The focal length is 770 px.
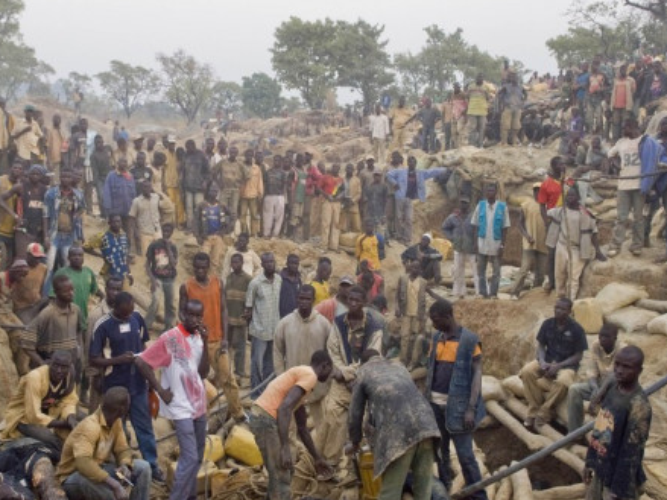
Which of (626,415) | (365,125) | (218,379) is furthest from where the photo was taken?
(365,125)

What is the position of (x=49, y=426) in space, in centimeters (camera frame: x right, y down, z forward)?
(-250, 155, 668)

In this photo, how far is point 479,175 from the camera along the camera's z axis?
18402 mm

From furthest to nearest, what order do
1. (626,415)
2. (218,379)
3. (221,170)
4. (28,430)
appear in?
(221,170)
(218,379)
(28,430)
(626,415)

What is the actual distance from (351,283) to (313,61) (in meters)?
30.4

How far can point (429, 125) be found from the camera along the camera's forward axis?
22.8 meters

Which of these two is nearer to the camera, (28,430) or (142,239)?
(28,430)

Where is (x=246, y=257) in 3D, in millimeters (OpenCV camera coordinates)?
(-1398, 118, 12338)

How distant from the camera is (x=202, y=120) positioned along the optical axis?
150ft

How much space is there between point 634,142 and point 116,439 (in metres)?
9.56

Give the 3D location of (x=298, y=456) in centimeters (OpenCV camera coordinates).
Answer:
(-34, 197, 748)

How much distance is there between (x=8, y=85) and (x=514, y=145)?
111ft

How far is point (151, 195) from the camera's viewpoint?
1283 centimetres

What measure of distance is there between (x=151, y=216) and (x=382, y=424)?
7805mm

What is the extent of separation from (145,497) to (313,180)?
11.2 m

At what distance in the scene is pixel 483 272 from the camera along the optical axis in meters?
13.9

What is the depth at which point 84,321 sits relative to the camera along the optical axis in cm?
830

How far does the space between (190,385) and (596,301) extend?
6.95m

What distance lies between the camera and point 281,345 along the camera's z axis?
27.6ft

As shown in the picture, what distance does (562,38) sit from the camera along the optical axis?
3666 centimetres

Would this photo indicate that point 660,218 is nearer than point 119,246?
No

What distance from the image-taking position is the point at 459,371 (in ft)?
22.1

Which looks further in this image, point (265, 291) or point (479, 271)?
point (479, 271)
